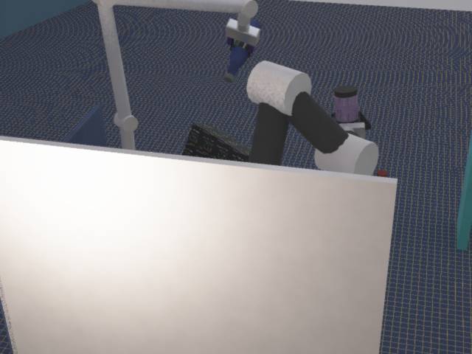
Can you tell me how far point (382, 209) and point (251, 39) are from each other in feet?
3.38

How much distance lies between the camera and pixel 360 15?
6.28 m

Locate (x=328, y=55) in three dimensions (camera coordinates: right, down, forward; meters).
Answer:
(0.674, -0.883, 5.568)

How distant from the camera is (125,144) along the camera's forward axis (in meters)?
2.40

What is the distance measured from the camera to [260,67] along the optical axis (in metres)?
1.87

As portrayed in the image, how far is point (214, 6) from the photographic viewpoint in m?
2.26

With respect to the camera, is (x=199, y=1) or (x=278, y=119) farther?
(x=199, y=1)

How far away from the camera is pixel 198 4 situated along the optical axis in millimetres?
2243

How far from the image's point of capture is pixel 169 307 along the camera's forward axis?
73.11 inches

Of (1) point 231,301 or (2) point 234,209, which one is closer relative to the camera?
(2) point 234,209

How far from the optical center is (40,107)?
16.156 ft

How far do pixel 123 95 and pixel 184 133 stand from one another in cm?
227.4

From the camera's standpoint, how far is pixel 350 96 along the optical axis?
2.12m

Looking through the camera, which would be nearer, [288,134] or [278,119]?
[278,119]

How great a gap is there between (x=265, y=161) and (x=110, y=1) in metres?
0.67

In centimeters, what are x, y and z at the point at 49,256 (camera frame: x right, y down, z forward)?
(-45.4, 19.3, 186.6)

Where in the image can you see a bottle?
[346,104]

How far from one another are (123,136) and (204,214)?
785 mm
